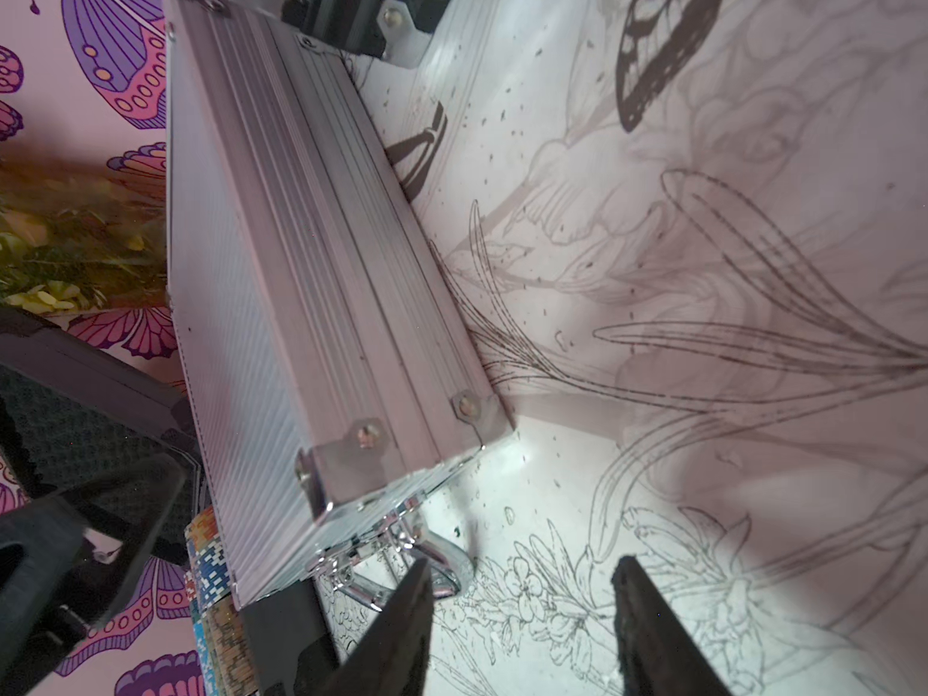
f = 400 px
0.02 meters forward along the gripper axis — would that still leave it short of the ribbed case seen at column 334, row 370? yep
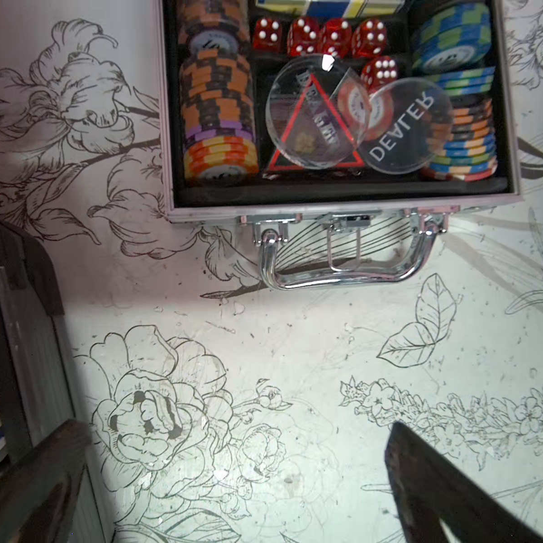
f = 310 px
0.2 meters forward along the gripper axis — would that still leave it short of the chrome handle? nope
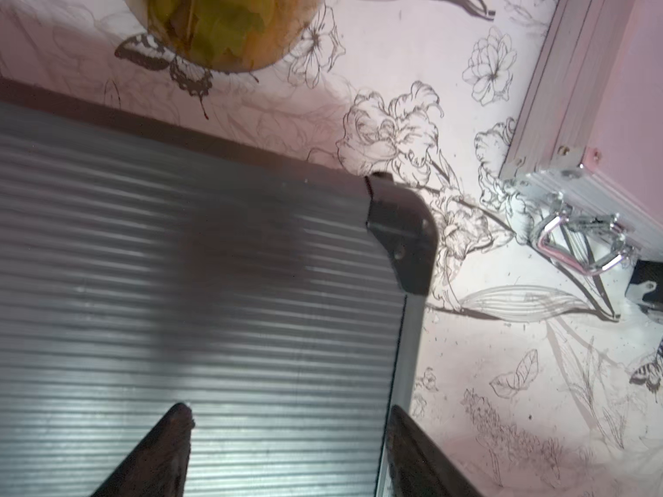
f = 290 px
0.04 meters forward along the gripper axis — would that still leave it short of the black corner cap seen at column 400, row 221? yep
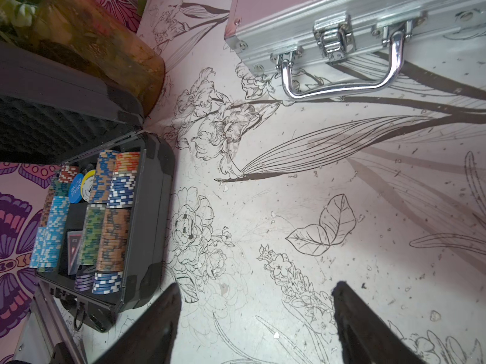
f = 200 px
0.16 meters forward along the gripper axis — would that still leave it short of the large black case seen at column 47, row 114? yep
